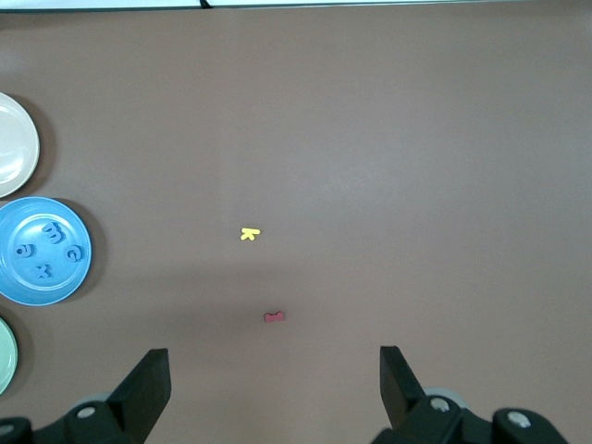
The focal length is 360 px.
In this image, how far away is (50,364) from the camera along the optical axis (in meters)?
0.677

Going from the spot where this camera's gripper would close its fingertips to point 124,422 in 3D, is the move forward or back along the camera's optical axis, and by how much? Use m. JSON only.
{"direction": "back", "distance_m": 0.051}

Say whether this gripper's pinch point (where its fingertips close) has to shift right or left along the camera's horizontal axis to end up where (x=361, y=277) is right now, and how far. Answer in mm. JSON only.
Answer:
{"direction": "right", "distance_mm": 130}

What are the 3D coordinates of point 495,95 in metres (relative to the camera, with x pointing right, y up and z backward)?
(0.369, 0.239, -0.664)

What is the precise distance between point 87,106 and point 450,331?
80.3 centimetres

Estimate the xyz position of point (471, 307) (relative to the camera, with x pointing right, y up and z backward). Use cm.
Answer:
(33.0, -16.0, -67.8)

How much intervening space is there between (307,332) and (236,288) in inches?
6.25

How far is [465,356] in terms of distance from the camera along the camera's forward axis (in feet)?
2.236

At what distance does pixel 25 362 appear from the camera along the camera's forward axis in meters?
0.677

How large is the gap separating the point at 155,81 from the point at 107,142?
0.475 feet

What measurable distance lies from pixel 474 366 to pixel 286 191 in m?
0.492

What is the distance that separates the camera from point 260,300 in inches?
26.57

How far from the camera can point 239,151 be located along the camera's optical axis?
66.5cm

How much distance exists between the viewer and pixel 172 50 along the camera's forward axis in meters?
0.658

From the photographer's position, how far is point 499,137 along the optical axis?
0.667 meters

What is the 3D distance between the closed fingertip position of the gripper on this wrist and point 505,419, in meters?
0.096

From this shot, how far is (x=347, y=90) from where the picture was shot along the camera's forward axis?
2.172ft

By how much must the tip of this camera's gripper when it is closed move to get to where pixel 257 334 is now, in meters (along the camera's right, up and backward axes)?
(-0.066, -0.150, -0.513)

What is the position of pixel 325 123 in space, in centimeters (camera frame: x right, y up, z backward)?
(5.0, 18.6, -66.4)

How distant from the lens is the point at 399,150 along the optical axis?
66.7 centimetres

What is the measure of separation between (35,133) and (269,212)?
44.7 centimetres

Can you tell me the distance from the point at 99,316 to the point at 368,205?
21.68 inches
